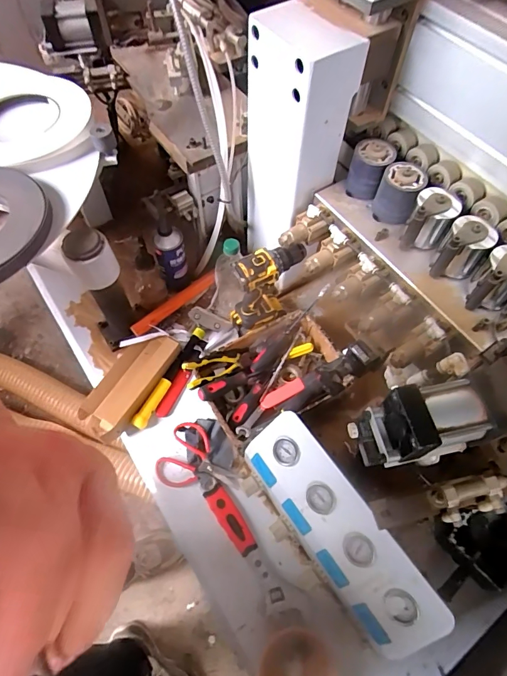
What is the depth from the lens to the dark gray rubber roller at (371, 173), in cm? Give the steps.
Edge pixels: (383, 139), (349, 197)
Real span across the view ~ 11.6 cm
Span in pixels = sqrt((383 - 349)**2 + (197 - 139)**2) = 67 px
Focal length ~ 400 px
Depth = focal length * real span / span in pixels = 400 * 11.6 / 67 = 69.3 cm
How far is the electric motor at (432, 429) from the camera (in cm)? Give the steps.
Edge pixels: (357, 439), (494, 425)
Real span across the view ~ 16.9 cm
Span in pixels = sqrt((494 - 357)**2 + (439 - 425)**2) = 138 px
Depth = focal length * real span / span in pixels = 400 * 16.9 / 138 = 49.0 cm
